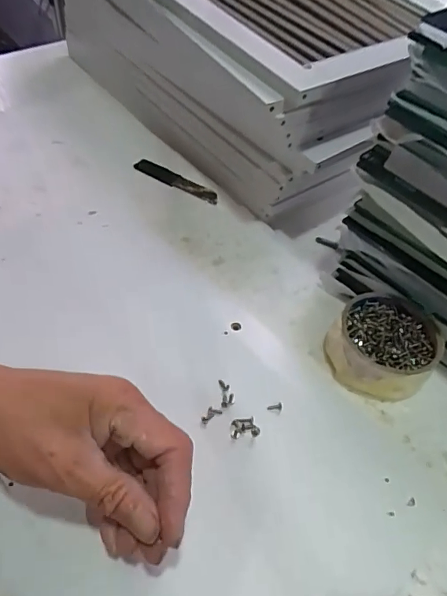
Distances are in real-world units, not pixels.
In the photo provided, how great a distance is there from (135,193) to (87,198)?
53 mm

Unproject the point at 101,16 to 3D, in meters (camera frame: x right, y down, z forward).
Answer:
(-0.146, -0.328, 0.606)

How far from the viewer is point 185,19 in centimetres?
46.8

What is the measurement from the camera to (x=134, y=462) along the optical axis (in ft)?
0.814

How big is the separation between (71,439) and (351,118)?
1.307 ft

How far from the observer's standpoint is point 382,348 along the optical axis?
1.238 feet

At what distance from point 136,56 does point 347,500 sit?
1.765 feet

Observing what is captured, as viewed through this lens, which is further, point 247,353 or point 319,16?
point 319,16

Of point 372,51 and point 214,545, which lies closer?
point 214,545

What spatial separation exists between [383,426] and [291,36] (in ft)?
1.710

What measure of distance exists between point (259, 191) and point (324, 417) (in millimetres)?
252

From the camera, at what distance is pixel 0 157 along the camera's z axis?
1.745ft

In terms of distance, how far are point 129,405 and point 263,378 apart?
0.150 meters

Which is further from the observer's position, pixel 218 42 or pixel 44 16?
pixel 44 16

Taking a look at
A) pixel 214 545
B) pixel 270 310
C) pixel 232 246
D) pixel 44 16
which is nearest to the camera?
pixel 214 545

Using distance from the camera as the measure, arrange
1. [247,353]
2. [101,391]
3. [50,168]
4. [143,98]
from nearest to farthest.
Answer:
[101,391] → [247,353] → [50,168] → [143,98]

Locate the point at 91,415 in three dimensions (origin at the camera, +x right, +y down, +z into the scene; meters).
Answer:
(-0.069, 0.061, 0.234)

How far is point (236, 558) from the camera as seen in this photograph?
0.266m

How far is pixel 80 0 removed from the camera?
0.631m

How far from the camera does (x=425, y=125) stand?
0.345m

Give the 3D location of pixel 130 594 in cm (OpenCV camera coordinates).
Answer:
(-5.5, 17.5, 25.1)

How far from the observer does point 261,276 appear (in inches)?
17.66

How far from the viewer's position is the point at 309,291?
17.74 inches
